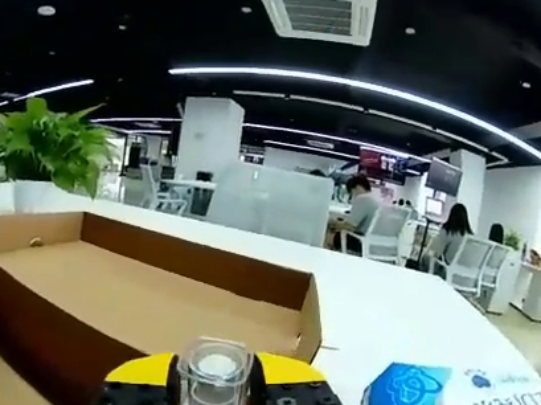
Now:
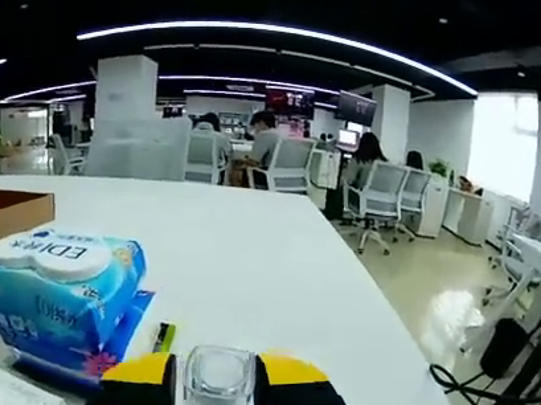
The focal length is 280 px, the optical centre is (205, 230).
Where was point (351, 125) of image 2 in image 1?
[438, 193]
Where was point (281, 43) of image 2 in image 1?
[370, 101]
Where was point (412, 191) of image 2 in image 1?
[492, 266]
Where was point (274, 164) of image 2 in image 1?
[371, 231]
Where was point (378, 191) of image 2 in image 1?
[464, 265]
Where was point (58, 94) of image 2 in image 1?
[138, 126]
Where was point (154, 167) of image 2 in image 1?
[289, 226]
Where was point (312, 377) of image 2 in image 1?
on the gripper
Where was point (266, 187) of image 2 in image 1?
[360, 254]
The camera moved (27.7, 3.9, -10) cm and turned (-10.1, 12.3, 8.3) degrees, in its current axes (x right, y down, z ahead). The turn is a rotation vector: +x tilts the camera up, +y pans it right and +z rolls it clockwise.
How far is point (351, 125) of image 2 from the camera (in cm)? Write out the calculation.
Match in image 1: (438, 193)
Lens distortion: too large to triangulate
Depth by eye ≈ 304.6 cm
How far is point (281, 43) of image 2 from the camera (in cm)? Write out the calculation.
Match in image 1: (370, 101)
Lens distortion: too large to triangulate
Depth by eye ≈ 387.6 cm
